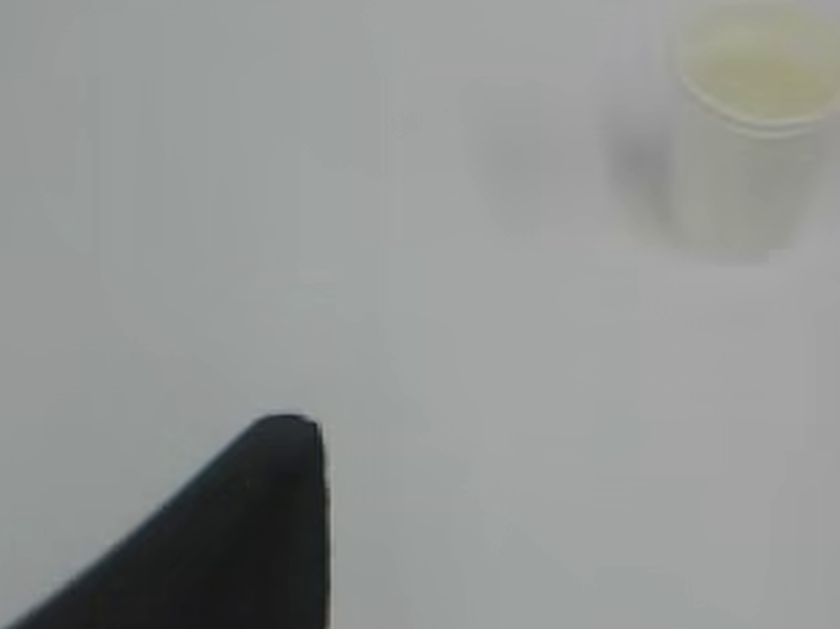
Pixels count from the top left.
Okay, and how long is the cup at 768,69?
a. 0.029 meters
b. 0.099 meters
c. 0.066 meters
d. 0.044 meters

b

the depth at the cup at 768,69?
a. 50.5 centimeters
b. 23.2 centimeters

a

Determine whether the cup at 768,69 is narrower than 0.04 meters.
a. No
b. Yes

a

